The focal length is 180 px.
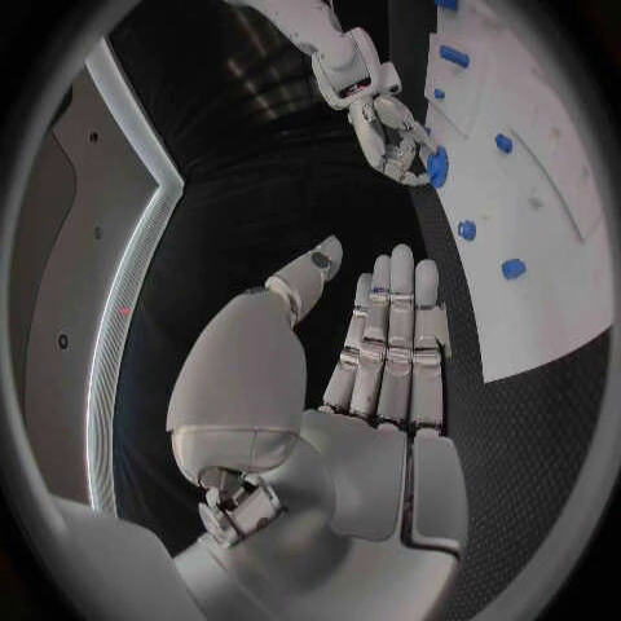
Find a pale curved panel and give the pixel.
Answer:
(123, 272)

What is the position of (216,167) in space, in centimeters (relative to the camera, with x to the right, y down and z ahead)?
(-86.5, -102.8, 125.5)

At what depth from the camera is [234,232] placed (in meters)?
0.909

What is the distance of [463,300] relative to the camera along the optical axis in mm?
204

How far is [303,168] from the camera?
103.4 cm

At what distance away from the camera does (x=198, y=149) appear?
1055mm

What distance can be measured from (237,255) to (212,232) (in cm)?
30.4

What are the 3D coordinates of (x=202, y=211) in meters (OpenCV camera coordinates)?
(-0.808, -0.581, 1.071)

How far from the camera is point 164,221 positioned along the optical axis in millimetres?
1083

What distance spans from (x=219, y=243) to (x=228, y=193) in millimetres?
435

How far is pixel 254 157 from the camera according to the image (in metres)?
1.245

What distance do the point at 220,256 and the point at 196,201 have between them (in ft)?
2.412

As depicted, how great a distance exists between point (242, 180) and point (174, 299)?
2.727 feet

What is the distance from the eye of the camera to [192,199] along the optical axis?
3.880 feet

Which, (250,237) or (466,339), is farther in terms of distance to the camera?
(250,237)

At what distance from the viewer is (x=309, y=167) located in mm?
1029

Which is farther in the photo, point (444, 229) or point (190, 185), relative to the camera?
point (190, 185)

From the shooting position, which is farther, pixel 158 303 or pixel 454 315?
pixel 158 303
